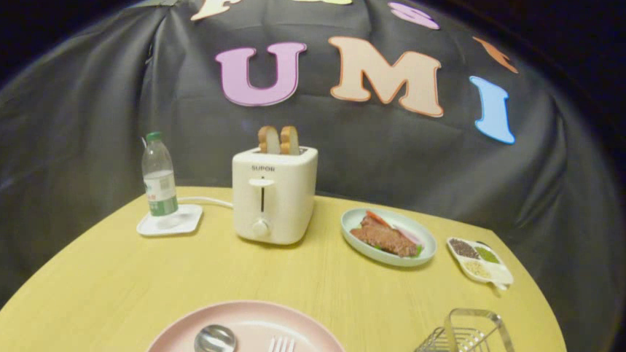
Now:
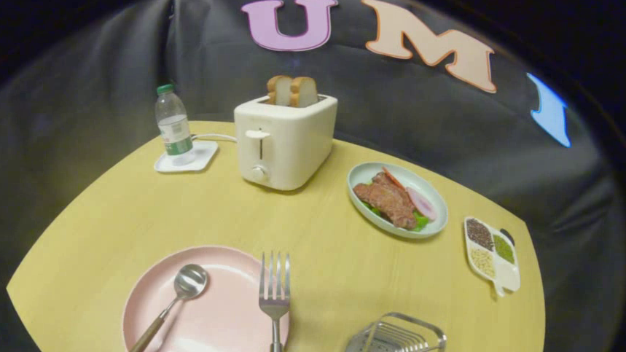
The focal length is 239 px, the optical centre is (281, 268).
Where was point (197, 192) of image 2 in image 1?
[192, 252]
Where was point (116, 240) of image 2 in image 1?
[107, 305]
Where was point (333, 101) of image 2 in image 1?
[314, 151]
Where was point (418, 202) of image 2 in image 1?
[407, 235]
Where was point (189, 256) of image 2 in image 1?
[206, 316]
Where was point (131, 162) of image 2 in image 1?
[109, 226]
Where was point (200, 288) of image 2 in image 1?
[230, 348]
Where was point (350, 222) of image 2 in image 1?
[356, 263]
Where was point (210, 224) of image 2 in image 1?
[218, 283]
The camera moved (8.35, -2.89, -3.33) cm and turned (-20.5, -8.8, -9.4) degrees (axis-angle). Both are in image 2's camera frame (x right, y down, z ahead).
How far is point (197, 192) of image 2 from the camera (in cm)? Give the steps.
Same point in image 1: (192, 252)
Lens distortion: too large to triangulate
Depth ≈ 42.2 cm
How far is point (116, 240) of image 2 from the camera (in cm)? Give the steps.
Same point in image 1: (107, 305)
Lens distortion: too large to triangulate
Depth ≈ 36.3 cm
